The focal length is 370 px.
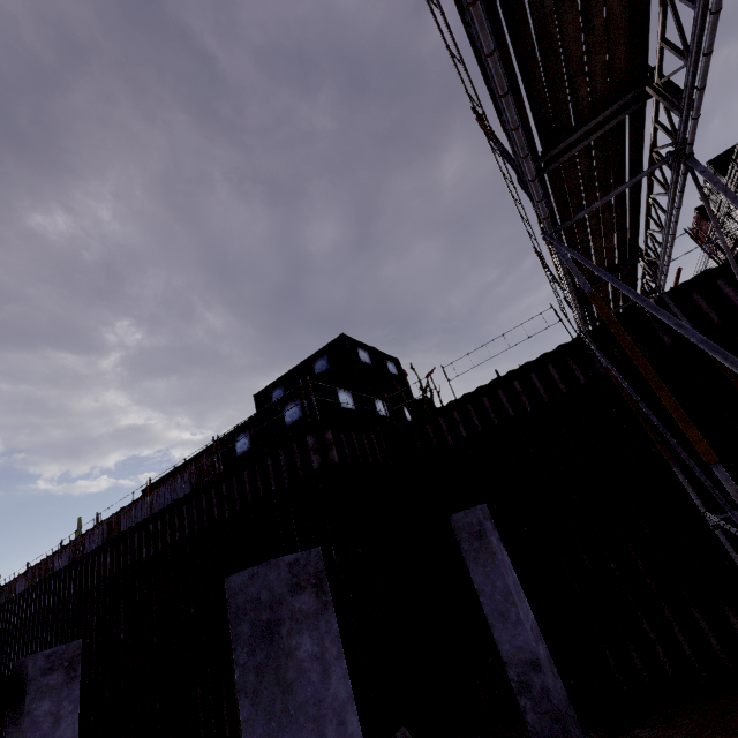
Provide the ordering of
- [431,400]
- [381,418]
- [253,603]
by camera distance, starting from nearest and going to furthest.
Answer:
[253,603] → [431,400] → [381,418]

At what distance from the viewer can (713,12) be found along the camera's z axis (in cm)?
274

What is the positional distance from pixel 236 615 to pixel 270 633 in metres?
0.41

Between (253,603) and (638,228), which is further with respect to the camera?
(638,228)

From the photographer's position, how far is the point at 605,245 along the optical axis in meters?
6.45

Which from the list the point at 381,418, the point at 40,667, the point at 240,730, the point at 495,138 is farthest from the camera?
the point at 381,418

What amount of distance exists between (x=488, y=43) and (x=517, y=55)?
3.78ft

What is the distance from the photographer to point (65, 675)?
524cm

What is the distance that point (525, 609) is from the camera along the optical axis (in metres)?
6.45

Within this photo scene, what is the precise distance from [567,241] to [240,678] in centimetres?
688

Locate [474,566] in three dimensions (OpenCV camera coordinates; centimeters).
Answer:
(193, 363, 677)

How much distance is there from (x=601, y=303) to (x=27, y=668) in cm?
879

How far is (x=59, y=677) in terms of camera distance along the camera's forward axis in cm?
519

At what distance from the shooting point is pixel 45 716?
492cm

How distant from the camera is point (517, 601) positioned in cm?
635

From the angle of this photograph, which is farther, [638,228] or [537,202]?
[638,228]

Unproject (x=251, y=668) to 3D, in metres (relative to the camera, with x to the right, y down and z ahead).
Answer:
(-0.90, 2.31, 2.85)

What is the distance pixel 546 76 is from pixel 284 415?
11955 millimetres

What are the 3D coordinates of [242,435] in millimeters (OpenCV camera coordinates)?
(-4996, 2624, 14602)

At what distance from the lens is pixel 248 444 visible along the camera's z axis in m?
14.3

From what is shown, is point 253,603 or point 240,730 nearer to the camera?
point 253,603

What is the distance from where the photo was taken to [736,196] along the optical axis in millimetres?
3729

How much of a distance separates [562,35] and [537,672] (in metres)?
8.30
